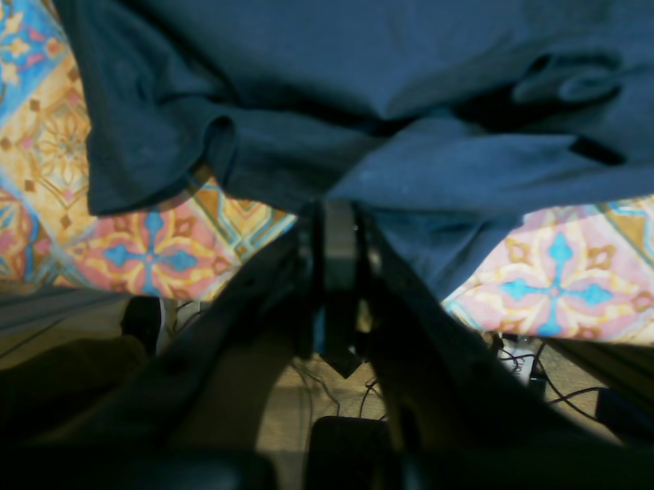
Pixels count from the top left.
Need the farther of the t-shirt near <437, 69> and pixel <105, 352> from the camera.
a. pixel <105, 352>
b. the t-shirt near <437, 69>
a
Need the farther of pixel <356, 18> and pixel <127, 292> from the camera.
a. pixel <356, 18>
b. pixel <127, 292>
b
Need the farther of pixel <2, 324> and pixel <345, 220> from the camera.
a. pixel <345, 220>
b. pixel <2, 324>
b
